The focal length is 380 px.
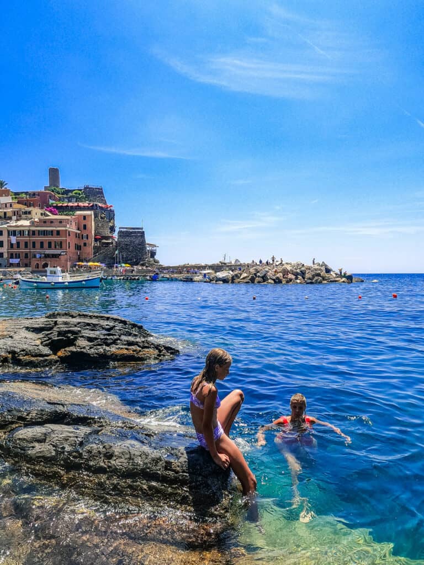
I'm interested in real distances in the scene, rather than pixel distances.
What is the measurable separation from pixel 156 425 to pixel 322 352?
870 cm

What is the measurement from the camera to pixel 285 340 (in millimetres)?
16531

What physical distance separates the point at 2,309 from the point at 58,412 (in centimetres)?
2497

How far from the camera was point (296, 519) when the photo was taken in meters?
4.61

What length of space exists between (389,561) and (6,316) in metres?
23.5

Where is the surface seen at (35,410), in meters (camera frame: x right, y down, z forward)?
(-2.73, 1.99, 5.82)

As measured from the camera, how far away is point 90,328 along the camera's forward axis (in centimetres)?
1297

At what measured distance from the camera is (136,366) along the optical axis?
39.3ft

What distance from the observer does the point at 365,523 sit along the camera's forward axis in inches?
182

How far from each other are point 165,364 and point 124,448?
24.4ft

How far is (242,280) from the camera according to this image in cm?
7031

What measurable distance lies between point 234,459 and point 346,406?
4.78 m

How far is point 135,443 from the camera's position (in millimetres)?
5023

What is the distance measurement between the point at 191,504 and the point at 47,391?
460cm

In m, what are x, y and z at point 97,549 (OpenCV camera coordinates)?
(-1.12, 2.61, 3.66)

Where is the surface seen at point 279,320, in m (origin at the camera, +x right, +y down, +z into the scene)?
(4.07, 2.33, 22.80)

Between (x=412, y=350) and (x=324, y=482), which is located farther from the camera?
(x=412, y=350)

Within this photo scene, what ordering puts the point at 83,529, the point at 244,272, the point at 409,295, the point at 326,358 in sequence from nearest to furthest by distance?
the point at 83,529 < the point at 326,358 < the point at 409,295 < the point at 244,272

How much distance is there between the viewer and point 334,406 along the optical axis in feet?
27.9

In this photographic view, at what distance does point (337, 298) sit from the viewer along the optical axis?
4022cm

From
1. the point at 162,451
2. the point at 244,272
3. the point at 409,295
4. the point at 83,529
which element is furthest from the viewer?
the point at 244,272

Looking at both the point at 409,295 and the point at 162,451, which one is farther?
the point at 409,295

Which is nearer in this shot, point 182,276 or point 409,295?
point 409,295
